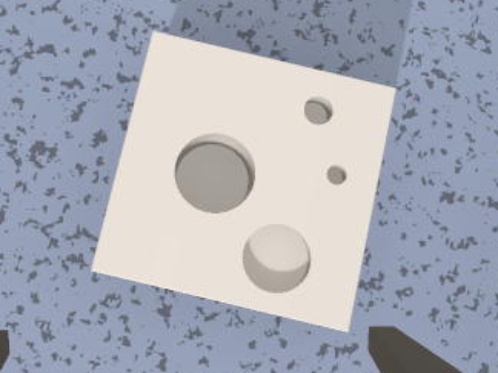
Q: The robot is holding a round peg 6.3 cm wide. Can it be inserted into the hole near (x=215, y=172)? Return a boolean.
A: false
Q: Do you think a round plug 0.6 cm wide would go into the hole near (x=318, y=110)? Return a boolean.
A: true
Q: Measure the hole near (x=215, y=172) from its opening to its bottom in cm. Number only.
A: 2.7
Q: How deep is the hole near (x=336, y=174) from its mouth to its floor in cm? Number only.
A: 0.7
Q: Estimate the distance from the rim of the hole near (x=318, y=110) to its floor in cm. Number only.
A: 1.0
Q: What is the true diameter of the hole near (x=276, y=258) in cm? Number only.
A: 2.8
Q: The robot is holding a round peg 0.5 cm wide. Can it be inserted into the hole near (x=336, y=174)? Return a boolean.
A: true
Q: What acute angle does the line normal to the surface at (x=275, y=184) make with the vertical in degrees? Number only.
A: 0
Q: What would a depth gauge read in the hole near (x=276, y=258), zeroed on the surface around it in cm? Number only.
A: 0.6
